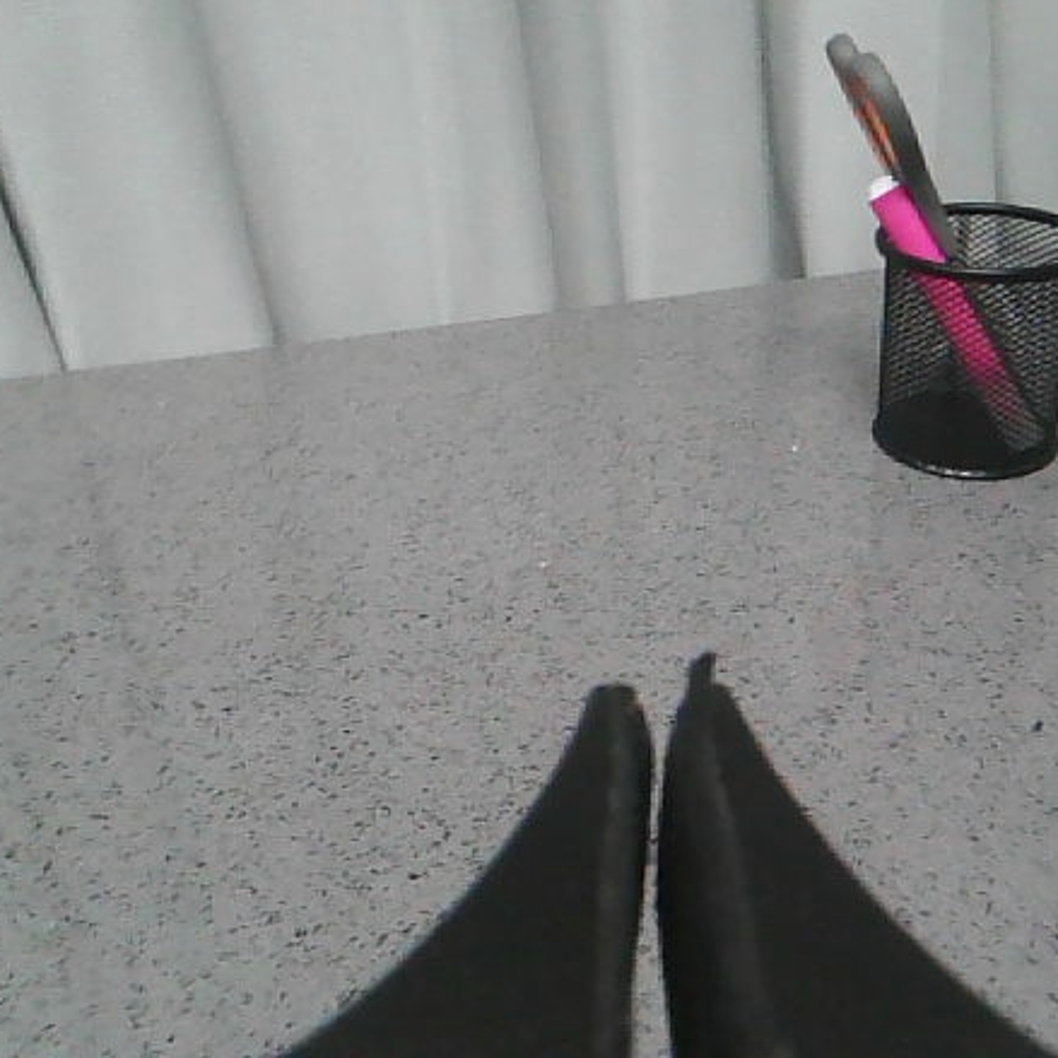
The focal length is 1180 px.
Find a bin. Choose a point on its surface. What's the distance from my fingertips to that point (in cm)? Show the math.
Where the fingertips would meet: at (655, 769), depth ≈ 11.6 cm
Bin: at (984, 336), depth ≈ 48.0 cm
Forward = object depth - fingertip depth = 48.0 - 11.6 = 36.4 cm
Right of the fingertips ≈ 13.2 cm
Down from the fingertips ≈ -7.2 cm
Straight-line distance = √(forward² + right² + down²) = √(36.4² + 13.2² + (-7.2)²) = 39.4 cm
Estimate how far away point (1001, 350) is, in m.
0.482
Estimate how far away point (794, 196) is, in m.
0.718
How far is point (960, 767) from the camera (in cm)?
36.0
